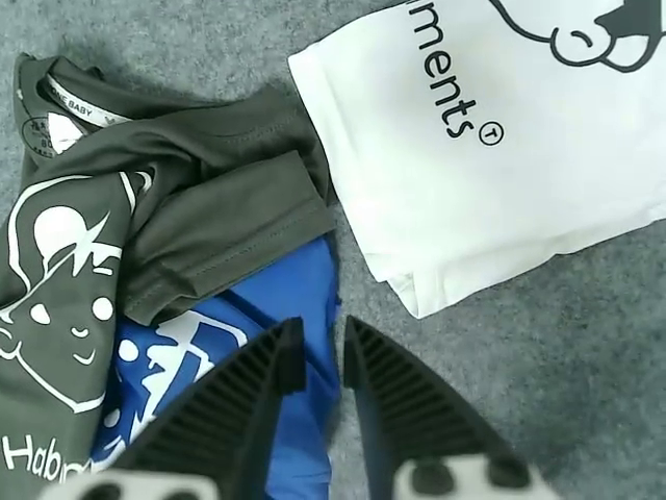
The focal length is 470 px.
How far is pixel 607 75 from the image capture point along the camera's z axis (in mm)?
236

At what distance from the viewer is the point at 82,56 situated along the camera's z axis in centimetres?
26.9

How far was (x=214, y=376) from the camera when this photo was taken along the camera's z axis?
10.6 cm

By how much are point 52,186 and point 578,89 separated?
27.6 centimetres

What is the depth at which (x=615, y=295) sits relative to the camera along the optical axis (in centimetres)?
24.6

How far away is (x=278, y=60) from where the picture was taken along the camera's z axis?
257 mm

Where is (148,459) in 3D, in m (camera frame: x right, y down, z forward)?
(-0.032, 0.036, 0.082)

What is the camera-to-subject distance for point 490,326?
0.839 feet

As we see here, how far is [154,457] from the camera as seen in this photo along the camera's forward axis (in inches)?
3.26

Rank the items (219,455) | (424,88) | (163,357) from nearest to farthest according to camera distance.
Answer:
(219,455)
(163,357)
(424,88)

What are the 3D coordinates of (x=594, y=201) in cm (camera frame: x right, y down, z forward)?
(13.5, -2.5, 24.3)

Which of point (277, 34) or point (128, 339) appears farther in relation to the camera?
point (277, 34)

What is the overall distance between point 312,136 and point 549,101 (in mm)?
123

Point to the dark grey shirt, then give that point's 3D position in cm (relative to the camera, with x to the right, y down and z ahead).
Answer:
(186, 198), at (-7.2, -2.6, 23.3)

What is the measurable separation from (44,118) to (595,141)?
0.28 metres

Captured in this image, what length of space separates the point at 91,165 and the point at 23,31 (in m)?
0.10

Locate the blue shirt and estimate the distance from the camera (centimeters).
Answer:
(233, 318), 23.6 centimeters

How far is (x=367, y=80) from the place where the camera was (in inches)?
9.75

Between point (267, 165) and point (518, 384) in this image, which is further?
point (518, 384)
